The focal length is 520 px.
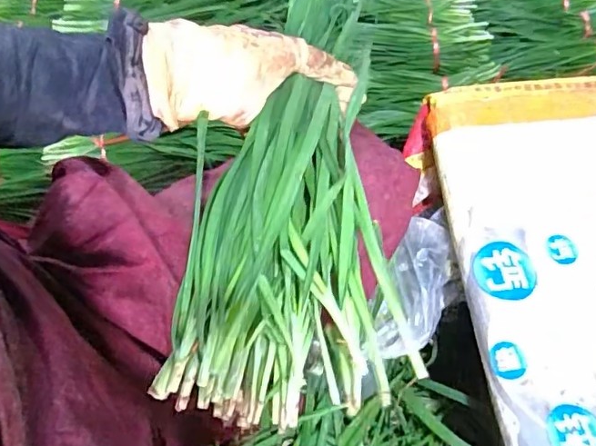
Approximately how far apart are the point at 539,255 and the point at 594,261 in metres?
0.047

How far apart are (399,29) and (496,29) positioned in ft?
0.672

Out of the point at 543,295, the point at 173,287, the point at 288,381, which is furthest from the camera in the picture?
the point at 543,295

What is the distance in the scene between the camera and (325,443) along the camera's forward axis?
45.9cm

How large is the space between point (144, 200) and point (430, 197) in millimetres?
309

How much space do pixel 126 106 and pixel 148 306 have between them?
14.5cm

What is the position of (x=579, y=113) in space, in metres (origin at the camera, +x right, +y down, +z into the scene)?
(0.299, -0.118, 0.549)

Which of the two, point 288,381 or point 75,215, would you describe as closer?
point 288,381

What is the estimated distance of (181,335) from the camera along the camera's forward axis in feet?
1.036

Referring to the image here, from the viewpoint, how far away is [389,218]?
432 millimetres

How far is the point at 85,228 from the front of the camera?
15.96 inches

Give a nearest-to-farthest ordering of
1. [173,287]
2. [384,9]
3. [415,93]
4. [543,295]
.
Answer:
[173,287] → [543,295] → [415,93] → [384,9]

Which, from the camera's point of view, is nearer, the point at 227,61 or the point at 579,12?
the point at 227,61

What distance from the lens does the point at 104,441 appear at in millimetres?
314

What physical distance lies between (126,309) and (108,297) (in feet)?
0.051

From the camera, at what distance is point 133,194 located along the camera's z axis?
1.350ft

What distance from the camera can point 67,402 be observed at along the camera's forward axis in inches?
12.01

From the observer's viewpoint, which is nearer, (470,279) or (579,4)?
(470,279)

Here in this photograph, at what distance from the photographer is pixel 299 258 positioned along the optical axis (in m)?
0.303

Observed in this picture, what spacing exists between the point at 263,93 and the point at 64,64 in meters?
0.128

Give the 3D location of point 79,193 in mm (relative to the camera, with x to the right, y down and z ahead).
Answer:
(-172, -23, 412)

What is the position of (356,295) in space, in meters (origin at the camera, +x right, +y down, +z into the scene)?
(0.035, 0.043, 0.313)

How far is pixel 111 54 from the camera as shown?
317 mm
